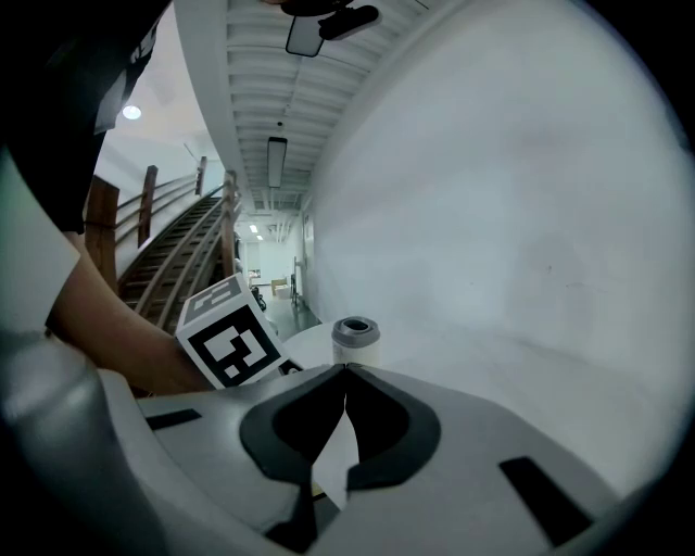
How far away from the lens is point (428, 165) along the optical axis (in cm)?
61.1

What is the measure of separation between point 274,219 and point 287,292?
6.722 ft

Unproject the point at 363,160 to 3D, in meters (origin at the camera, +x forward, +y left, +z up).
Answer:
(1.112, -0.118, 0.964)

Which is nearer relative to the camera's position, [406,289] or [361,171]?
[406,289]

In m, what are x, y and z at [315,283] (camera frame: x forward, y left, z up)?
(2.981, 0.610, -0.041)

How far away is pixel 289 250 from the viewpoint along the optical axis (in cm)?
443.6

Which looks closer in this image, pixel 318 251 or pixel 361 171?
pixel 361 171

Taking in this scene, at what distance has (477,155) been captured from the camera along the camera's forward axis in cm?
40.5

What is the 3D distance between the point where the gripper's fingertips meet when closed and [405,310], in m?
0.829

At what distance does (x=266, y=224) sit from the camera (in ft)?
13.164

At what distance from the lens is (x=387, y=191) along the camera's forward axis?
0.909 meters

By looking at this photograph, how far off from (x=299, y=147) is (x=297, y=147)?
32mm

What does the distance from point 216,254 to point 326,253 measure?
1.626 meters

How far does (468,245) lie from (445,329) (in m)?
0.354

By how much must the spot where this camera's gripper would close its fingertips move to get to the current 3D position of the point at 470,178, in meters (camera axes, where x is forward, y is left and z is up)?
(0.347, -0.454, 0.431)

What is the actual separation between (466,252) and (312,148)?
262.4 cm

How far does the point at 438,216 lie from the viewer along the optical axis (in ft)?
2.033

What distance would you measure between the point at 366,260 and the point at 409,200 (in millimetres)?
557

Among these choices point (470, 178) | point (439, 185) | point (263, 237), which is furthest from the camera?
point (263, 237)

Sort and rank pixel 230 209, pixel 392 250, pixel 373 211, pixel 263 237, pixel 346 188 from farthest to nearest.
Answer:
pixel 263 237
pixel 230 209
pixel 346 188
pixel 373 211
pixel 392 250

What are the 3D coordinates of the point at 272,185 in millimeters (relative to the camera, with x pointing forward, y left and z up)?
(2532, 1376, 1746)

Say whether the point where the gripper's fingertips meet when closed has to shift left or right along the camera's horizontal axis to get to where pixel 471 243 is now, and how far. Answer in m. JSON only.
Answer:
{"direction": "right", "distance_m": 0.453}

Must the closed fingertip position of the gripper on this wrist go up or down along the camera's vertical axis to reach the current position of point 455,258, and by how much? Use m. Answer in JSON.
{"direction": "up", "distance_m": 0.142}

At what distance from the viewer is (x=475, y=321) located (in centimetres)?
49.9

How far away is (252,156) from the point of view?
6.602 feet

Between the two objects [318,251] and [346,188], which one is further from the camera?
[318,251]

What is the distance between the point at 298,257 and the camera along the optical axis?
4.120m
